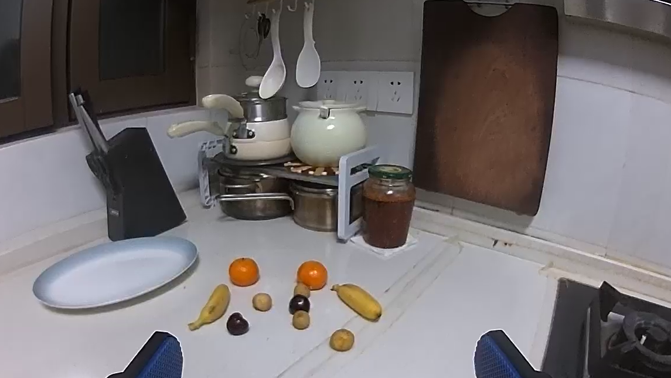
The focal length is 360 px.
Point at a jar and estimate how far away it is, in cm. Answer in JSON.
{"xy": [388, 193], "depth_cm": 63.6}
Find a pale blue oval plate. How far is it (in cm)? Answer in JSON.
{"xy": [122, 270], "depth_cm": 56.2}
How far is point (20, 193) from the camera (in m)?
0.527
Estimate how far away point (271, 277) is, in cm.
57.4
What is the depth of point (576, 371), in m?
0.344
